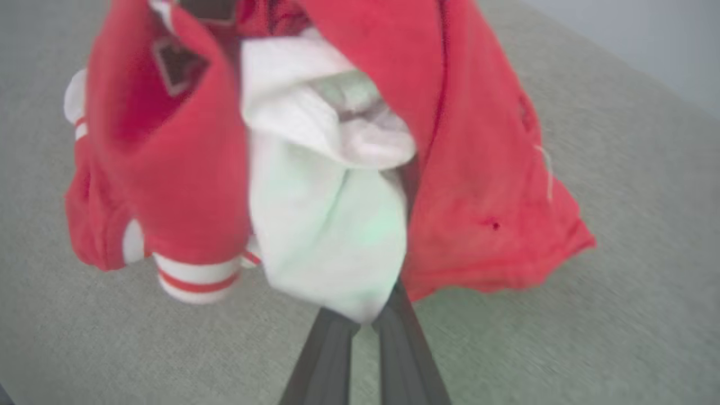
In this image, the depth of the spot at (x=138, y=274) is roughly 17.7cm.
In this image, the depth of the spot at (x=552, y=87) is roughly 20.4cm.
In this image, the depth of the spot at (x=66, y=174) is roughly 19.6cm.
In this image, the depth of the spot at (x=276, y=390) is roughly 15.9cm.
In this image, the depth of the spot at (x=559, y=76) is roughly 20.8cm.
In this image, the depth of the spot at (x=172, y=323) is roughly 17.0cm.
